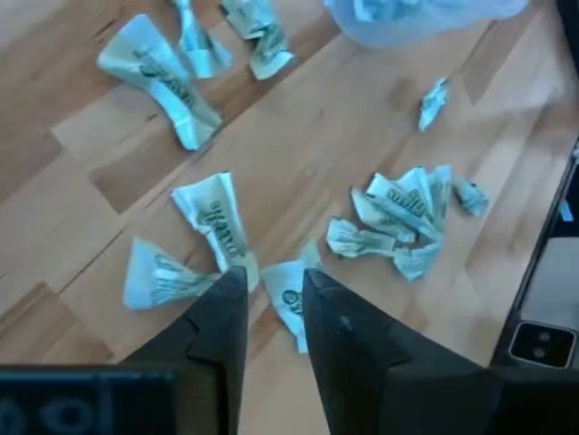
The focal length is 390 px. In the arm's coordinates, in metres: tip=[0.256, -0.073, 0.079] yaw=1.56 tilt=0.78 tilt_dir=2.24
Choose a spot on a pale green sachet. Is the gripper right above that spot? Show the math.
Pale green sachet: at (138, 58)
Spot straight below the gripper: (166, 282)
Gap right in the picture: about -0.014 m
Gap up in the picture: about 0.097 m
Picture right, in the arm's axes = (cos(yaw), sin(yaw)) = (cos(1.56), sin(1.56)) = (0.011, 1.000)
Picture up, in the arm's axes = (-sin(yaw), cos(yaw)) = (-1.000, 0.011)
Move = gap right * picture right + gap up * picture up = -0.014 * (0.011, 1.000) + 0.097 * (-1.000, 0.011) = (-0.097, -0.013) m
Goal = tip + move = (0.256, -0.073) + (-0.097, -0.013) = (0.159, -0.086) m
Length of the move = sqrt((-0.097)^2 + (-0.013)^2) = 0.098 m
Lined up (within 0.02 m)? 0.098 >= 0.02, so no
